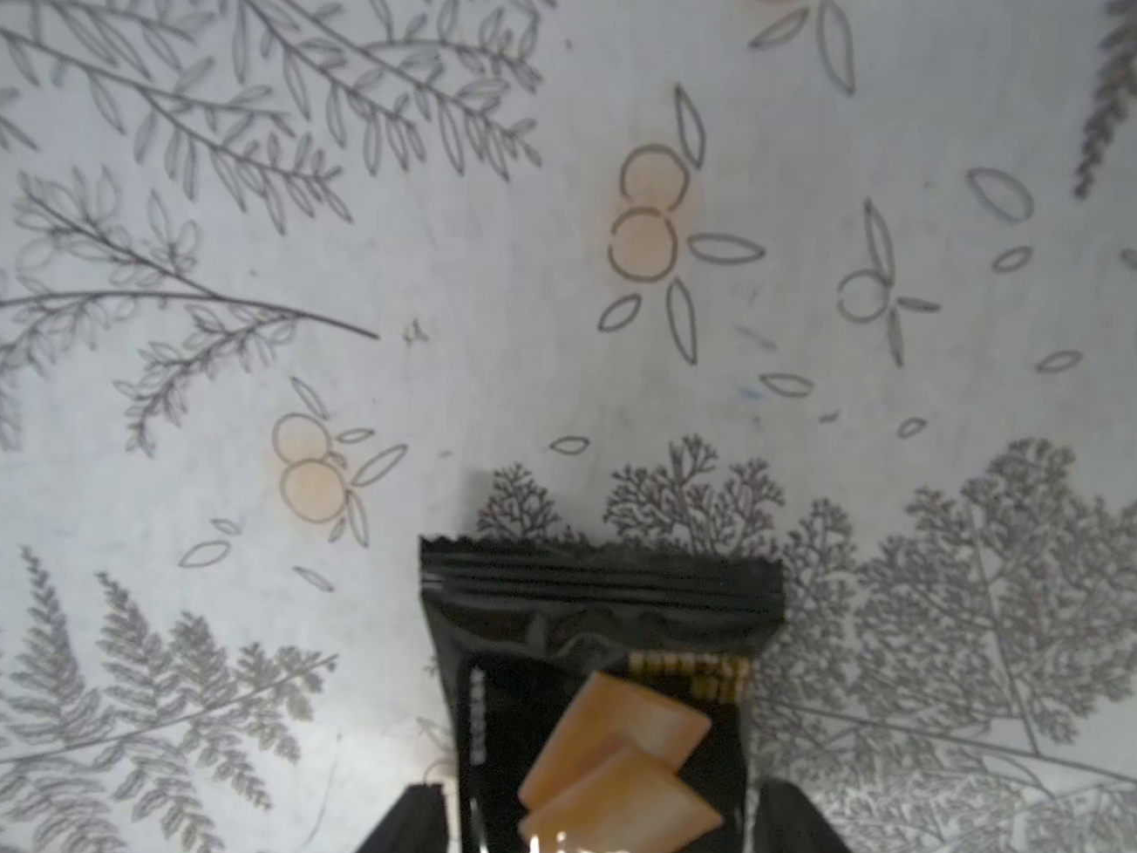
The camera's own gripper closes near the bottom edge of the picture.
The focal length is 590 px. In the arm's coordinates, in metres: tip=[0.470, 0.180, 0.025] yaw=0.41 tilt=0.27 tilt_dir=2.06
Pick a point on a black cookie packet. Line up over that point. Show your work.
Black cookie packet: pixel (601, 620)
Going straight down, the gripper lands at: (604, 816)
Gap right in the image ~ 0.000 m
Gap up in the image ~ 0.034 m
Image right, in the arm's axes = (cos(yaw), sin(yaw)) = (cos(0.41), sin(0.41)) = (0.917, 0.399)
Image up, in the arm's axes = (-sin(yaw), cos(yaw)) = (-0.399, 0.917)
Move = gap right * image right + gap up * image up = 0.000 * (0.917, 0.399) + 0.034 * (-0.399, 0.917) = (-0.014, 0.031) m
Target = tip + move = (0.470, 0.180) + (-0.014, 0.031) = (0.456, 0.211) m
Distance to move = sqrt((-0.014)**2 + 0.031**2) = 0.034 m
Lined up before moving (within 0.02 m)? 0.034 >= 0.02, so no
